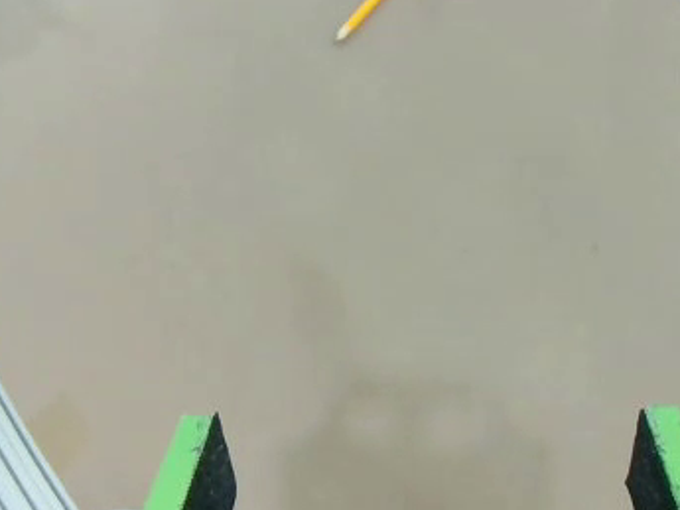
distance camera to the point at x=111, y=357 (cm) ... 47.3
the point at x=383, y=408 camera distance (cm) ... 45.1
the point at x=227, y=329 distance from viewpoint (cm) ... 47.1
the point at x=365, y=87–the point at x=227, y=329 distance (cm) ... 19.6
the point at x=278, y=316 distance from viewpoint (cm) ... 47.1
lens-to-point at x=365, y=87 distance (cm) ... 50.5
the point at x=389, y=388 range from camera (cm) ... 45.4
